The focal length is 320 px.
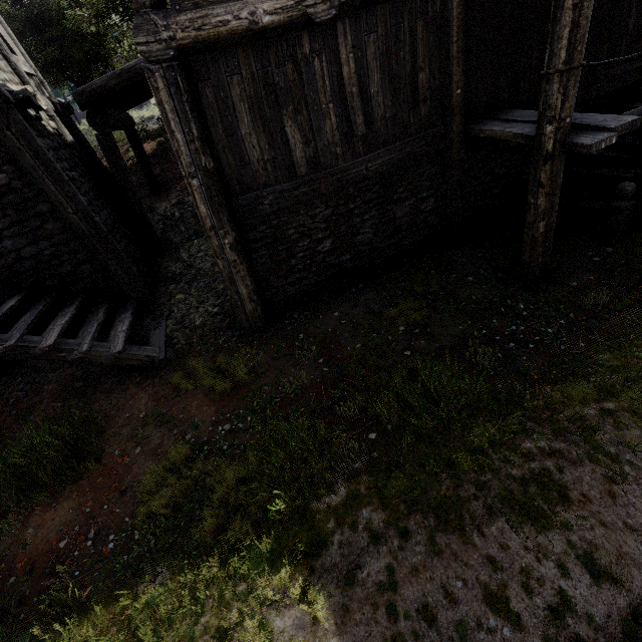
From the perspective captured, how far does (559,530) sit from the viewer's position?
9.91 feet

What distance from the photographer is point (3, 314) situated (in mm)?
6133

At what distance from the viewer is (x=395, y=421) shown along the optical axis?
169 inches

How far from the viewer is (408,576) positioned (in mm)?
3051

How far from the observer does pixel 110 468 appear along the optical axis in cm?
514

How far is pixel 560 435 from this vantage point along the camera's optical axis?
12.0ft

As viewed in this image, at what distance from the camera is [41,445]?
16.6 feet

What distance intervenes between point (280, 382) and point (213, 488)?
6.32 ft

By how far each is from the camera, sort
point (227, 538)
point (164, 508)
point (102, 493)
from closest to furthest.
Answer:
point (227, 538)
point (164, 508)
point (102, 493)

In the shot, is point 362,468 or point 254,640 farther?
point 362,468

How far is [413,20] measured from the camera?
536 cm

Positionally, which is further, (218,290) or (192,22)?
(218,290)

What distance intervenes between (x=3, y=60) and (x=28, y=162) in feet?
10.4

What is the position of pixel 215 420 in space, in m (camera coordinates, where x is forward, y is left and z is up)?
(5.34, 1.76, -1.66)

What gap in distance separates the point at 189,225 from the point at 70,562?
31.2 feet

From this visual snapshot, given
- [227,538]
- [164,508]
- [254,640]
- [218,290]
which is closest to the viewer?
[254,640]

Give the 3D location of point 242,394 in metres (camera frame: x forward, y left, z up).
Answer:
(5.73, 1.40, -1.32)

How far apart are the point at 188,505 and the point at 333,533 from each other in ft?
6.74

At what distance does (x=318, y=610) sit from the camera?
298cm

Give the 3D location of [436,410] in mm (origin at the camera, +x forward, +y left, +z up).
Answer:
(4020, -1451, -1124)

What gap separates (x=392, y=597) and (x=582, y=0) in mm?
6962

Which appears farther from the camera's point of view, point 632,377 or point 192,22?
point 192,22

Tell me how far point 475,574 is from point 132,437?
211 inches
